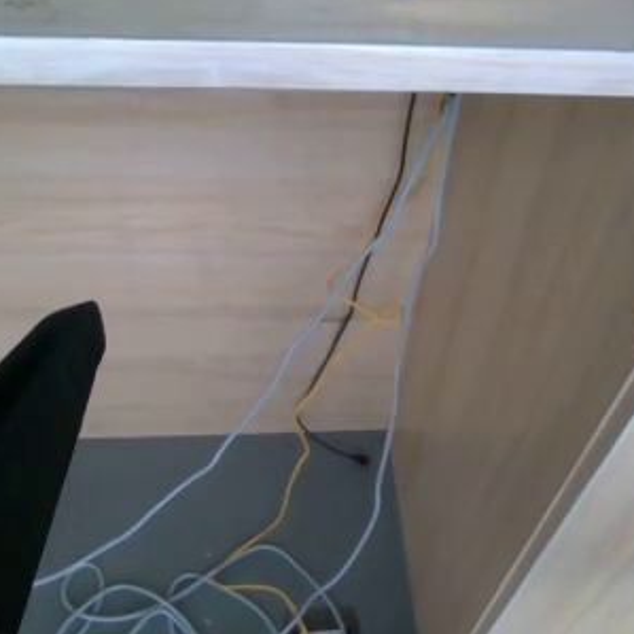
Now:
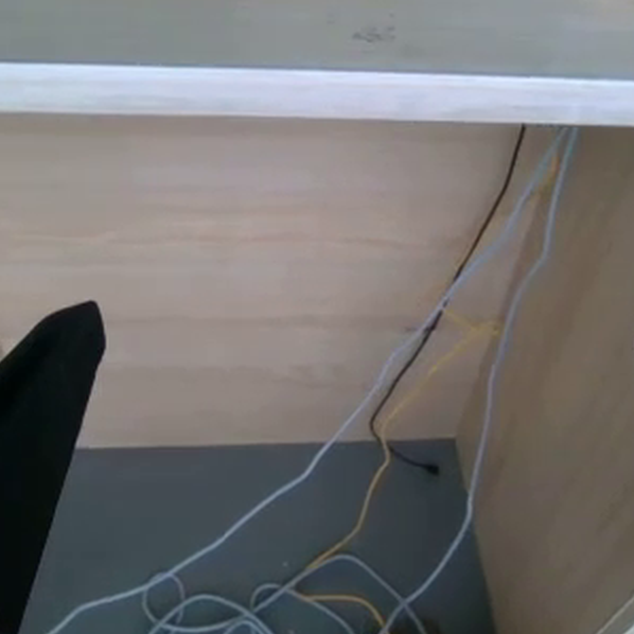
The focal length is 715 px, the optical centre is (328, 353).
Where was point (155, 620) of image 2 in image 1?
[72, 609]
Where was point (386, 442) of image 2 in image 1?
[307, 433]
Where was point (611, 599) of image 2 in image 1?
[490, 584]
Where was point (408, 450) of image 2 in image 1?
[338, 442]
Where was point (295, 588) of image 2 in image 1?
[215, 578]
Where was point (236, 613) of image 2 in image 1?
[153, 603]
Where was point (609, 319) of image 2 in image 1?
[486, 303]
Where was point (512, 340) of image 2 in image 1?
[421, 328]
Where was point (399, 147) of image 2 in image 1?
[290, 133]
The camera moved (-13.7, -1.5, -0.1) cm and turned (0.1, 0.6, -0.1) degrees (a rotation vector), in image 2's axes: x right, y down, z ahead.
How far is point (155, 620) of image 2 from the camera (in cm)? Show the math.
Match in image 1: (72, 609)
Lens distortion: small
Without the rotation = (72, 609) rotated by (-0.1, -0.6, 0.1) degrees = (63, 611)
Shift in x = 63 − 155 = -92 px
Pixels from centre = 63 − 328 = -265 px
Depth = (focal length × move right − pixels from centre × move ahead) / shift = (715 × (-13.7) − (-265) × (-0.1)) / (-92) = (-9795.5 − 26.5) / (-92) = -9822 / (-92) = 106.8 cm
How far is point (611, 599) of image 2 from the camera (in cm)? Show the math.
Match in image 1: (490, 584)
Lens distortion: small
Without the rotation = (490, 584) rotated by (-0.1, -0.6, 0.1) degrees = (482, 585)
Shift in x = 482 − 611 = -129 px
Pixels from centre = 482 − 328 = 154 px
Depth = (focal length × move right − pixels from centre × move ahead) / shift = (715 × (-13.7) − 154 × (-0.1)) / (-129) = (-9795.5 − (-15.4)) / (-129) = -9780.1 / (-129) = 75.8 cm
